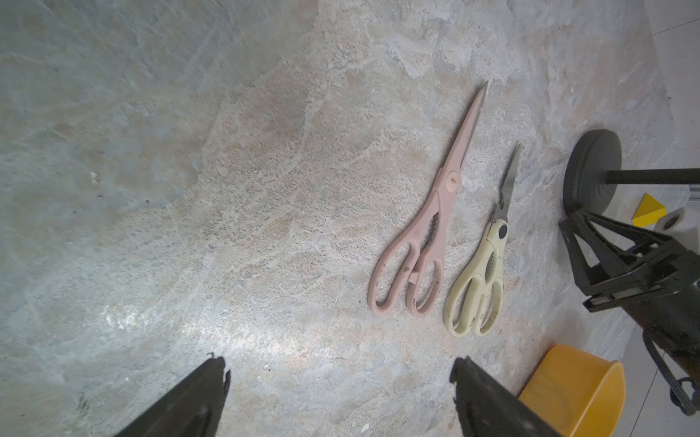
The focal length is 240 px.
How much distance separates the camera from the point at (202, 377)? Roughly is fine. 8 cm
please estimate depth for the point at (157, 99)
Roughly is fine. 12 cm
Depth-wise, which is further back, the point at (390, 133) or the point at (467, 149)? the point at (467, 149)
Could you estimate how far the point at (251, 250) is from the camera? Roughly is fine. 16 cm
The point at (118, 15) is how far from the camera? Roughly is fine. 11 cm
